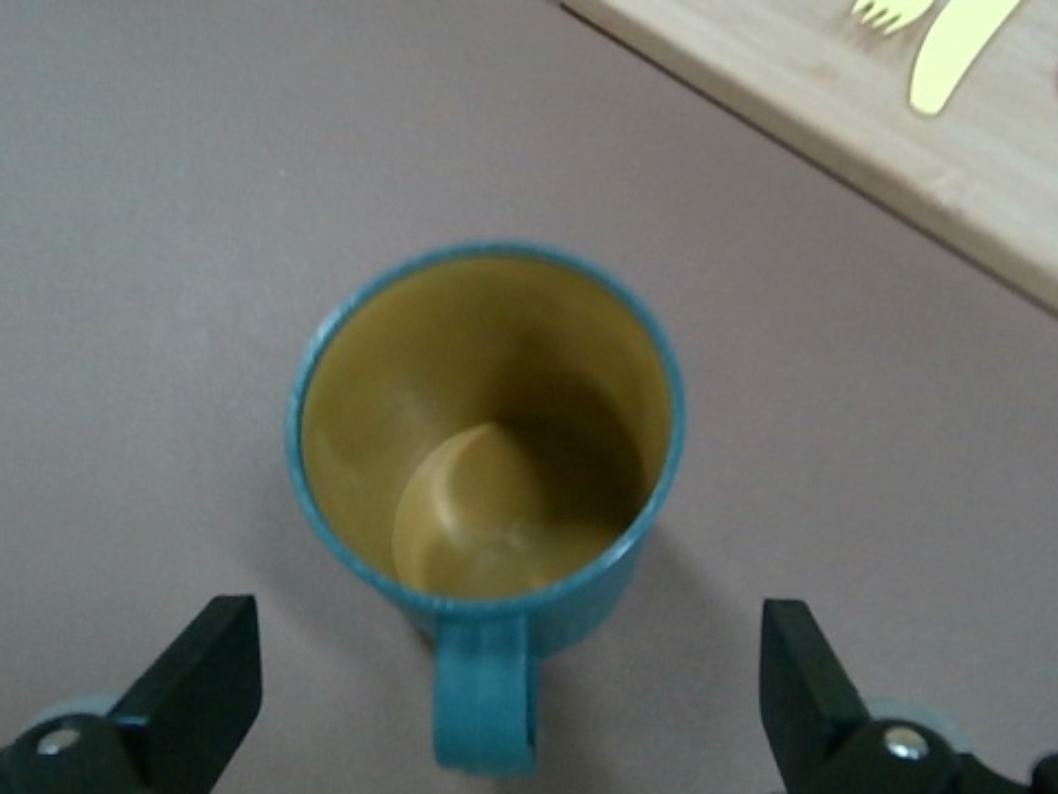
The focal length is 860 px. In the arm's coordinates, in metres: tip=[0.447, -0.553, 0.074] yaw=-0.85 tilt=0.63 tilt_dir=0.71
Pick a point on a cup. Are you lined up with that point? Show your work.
Cup: pixel (491, 425)
Where the gripper would land if lowered straight down: (509, 648)
Error right in the image ≈ -0.012 m
Error up in the image ≈ 0.082 m
Image right, in the arm's axes = (cos(yaw), sin(yaw)) = (cos(-0.85), sin(-0.85)) = (0.660, -0.751)
Image up, in the arm's axes = (-sin(yaw), cos(yaw)) = (0.751, 0.660)
Move = error right × image right + error up × image up = -0.012 × (0.660, -0.751) + 0.082 × (0.751, 0.660) = (0.054, 0.063) m
New position = tip + move = (0.447, -0.553) + (0.054, 0.063) = (0.501, -0.490) m
Distance to move = √(0.054² + 0.063²) = 0.083 m
Lined up (within 0.02 m)? 0.083 ≥ 0.02, so no
